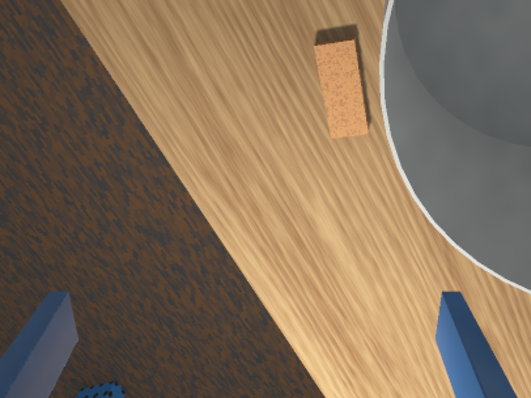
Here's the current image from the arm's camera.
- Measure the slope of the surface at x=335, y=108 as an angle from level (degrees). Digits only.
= 0
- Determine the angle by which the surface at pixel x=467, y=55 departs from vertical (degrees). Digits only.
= 90
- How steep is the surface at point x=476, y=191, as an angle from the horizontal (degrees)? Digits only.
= 88
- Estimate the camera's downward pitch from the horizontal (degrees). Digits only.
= 54
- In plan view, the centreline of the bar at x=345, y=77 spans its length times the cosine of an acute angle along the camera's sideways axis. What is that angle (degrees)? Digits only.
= 77
